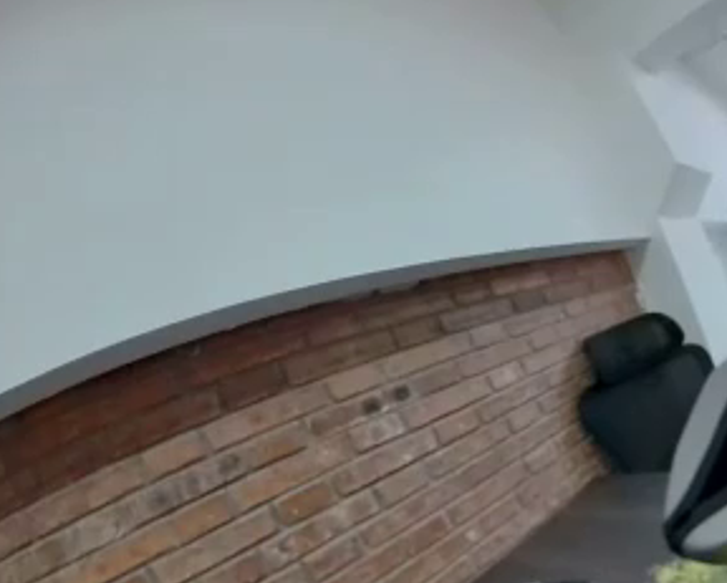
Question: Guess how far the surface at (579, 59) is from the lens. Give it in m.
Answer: 1.365m

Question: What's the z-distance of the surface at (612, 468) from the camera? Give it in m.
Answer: 0.864m

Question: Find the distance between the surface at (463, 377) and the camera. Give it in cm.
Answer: 87.8cm

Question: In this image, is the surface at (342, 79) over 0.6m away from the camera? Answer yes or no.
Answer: Yes

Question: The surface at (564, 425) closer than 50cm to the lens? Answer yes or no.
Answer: No

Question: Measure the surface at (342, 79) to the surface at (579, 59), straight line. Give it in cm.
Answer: 108.4cm

